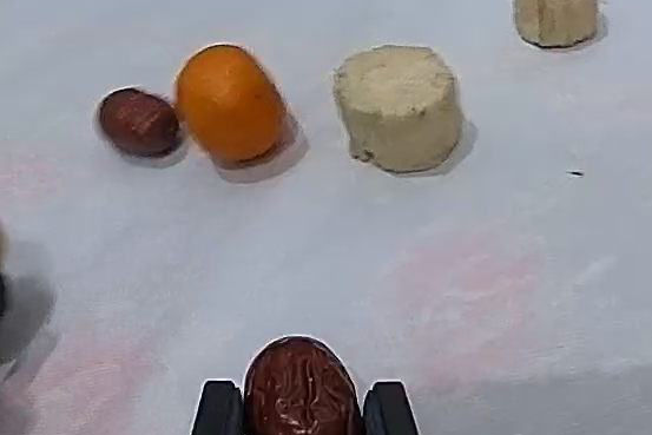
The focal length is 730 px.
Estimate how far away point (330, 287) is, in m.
0.166
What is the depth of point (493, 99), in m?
0.192
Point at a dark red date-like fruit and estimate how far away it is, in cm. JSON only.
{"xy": [298, 394], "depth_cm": 11.7}
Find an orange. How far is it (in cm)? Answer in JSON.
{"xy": [226, 96], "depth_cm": 18.2}
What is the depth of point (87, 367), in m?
0.168
